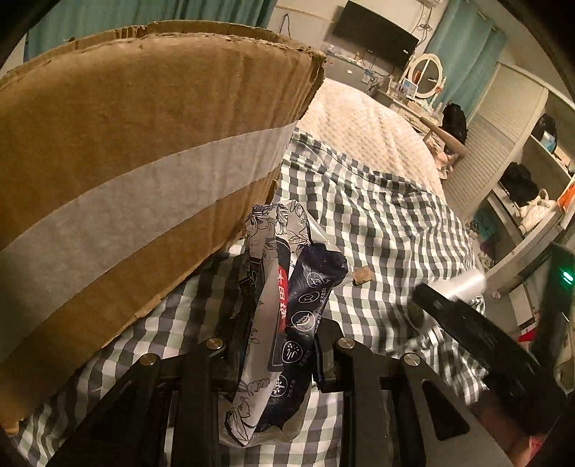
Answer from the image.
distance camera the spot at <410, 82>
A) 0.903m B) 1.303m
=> B
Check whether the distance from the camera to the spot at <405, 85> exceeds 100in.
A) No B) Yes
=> A
